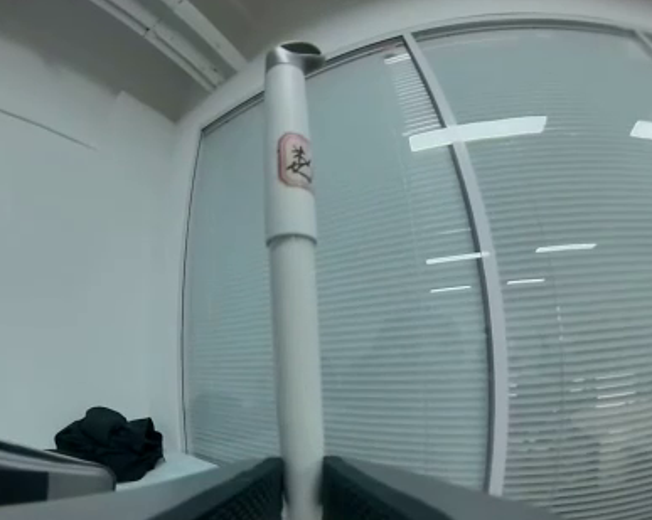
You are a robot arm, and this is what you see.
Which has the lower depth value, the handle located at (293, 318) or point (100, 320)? The handle located at (293, 318) is the nearer one.
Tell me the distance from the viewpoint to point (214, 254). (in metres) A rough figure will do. 0.96 metres, roughly.
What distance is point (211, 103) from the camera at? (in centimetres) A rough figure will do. It's about 131 centimetres away.
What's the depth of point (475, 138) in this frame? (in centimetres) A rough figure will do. 69 centimetres from the camera.
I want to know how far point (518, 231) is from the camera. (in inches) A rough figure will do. 23 inches or so.
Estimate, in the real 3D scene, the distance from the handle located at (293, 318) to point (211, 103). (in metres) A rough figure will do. Close to 1.64 metres.
